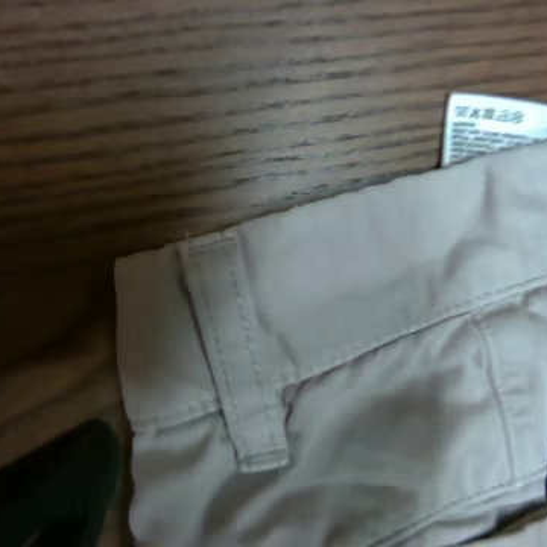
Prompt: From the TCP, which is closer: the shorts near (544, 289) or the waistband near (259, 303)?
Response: The waistband is nearer.

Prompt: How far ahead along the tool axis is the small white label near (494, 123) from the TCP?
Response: Roughly 7cm ahead of the tips.

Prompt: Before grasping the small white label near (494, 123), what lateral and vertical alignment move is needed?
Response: I'd say 4cm to the right and 5cm up.

